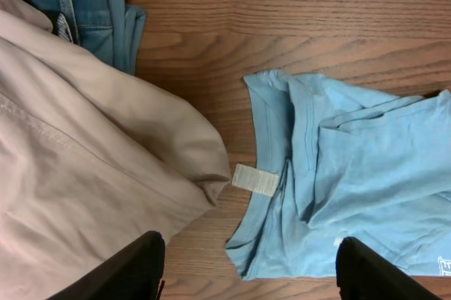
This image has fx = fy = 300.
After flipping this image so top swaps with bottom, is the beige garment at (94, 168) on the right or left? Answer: left
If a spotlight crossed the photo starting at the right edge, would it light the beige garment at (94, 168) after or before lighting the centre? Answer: after
